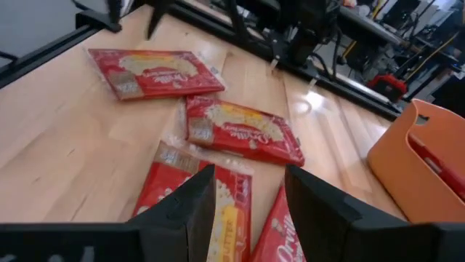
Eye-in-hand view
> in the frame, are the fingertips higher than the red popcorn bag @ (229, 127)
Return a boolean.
False
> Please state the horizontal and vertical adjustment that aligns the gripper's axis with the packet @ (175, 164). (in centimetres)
6.3 to the left; 5.1 down
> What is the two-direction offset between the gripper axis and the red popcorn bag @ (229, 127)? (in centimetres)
1.2 to the left; 4.1 down
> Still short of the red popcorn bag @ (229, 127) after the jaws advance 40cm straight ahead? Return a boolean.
False
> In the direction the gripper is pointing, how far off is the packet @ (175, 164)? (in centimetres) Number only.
10.1
